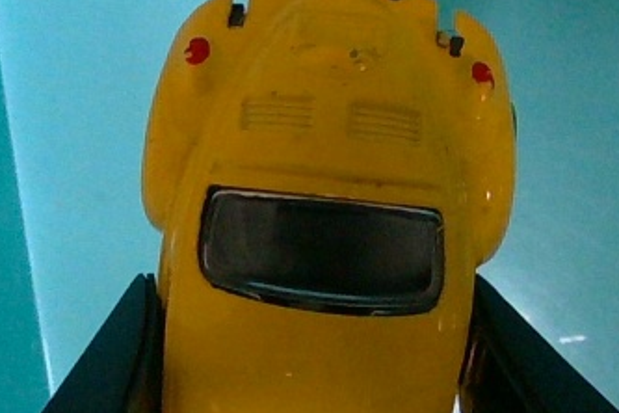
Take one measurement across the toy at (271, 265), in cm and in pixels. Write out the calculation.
True size: about 3.5 cm
Endpoints: (160, 265), (478, 265)
Apparent size = 478 - 160 = 318 px
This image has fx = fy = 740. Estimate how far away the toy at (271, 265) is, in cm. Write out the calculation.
Depth = focal length * true size / apparent size = 740 * 3.5 / 318 = 8.1 cm
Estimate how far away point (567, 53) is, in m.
0.175
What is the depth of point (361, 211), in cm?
7.9
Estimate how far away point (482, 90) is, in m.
0.085
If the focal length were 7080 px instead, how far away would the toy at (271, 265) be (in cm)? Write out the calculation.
Depth = focal length * true size / apparent size = 7080 * 3.5 / 318 = 77.9 cm
